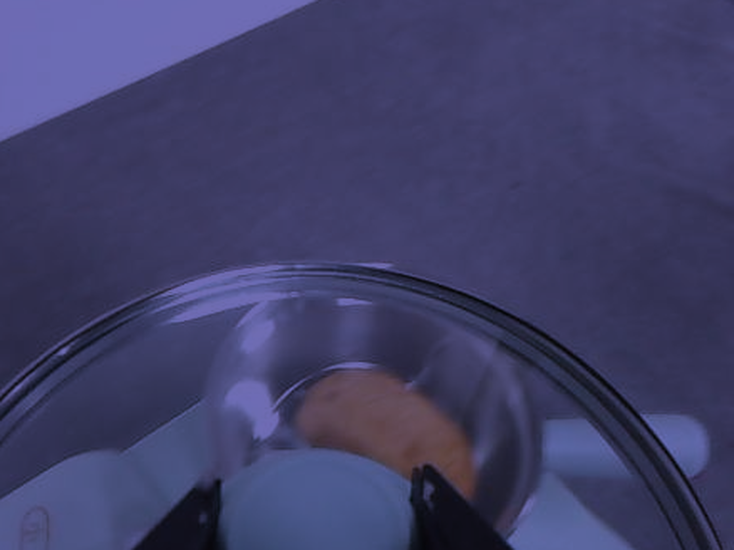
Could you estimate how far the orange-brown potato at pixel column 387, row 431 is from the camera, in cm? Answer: 17.4
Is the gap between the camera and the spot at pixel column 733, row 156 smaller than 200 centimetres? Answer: Yes.
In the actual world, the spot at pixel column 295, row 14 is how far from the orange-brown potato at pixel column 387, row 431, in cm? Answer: 64.2
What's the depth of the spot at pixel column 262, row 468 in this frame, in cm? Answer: 10.9
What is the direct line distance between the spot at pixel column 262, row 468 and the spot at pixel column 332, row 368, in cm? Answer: 7.1
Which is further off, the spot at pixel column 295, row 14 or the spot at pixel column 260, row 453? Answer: spot at pixel column 295, row 14
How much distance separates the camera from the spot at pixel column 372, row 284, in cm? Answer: 17.9
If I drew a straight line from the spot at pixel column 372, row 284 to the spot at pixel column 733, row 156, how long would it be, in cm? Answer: 60.2
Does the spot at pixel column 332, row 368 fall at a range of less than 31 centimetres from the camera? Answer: Yes.
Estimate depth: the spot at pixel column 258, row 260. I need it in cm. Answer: 55.9
